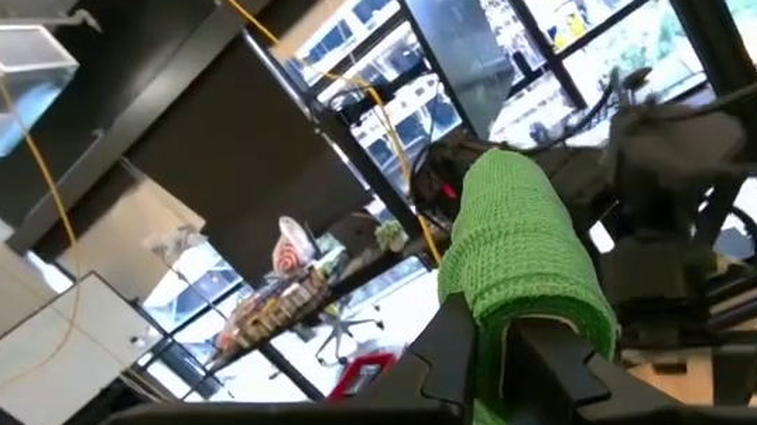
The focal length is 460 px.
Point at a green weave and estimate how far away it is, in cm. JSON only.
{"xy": [517, 263], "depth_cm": 9.7}
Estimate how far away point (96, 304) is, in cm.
407.8
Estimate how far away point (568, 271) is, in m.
0.095
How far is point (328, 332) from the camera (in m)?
3.907
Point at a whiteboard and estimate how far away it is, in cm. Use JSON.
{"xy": [50, 394], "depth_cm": 357.3}
